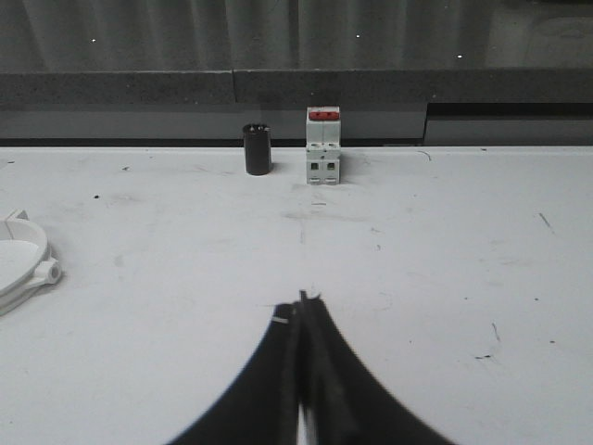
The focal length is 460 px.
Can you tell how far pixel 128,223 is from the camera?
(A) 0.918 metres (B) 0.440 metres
B
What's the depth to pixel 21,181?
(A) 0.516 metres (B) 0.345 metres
A
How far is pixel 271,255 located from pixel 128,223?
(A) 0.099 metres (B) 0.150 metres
B
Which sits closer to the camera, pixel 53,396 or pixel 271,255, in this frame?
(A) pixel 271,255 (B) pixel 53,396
B
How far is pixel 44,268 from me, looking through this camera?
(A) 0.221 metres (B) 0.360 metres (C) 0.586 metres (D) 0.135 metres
B
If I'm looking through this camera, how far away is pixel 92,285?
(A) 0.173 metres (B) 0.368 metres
B
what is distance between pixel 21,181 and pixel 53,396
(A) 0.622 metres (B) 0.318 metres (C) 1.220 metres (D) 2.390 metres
B
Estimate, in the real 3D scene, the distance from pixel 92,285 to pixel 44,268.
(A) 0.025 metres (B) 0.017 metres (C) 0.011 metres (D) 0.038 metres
D
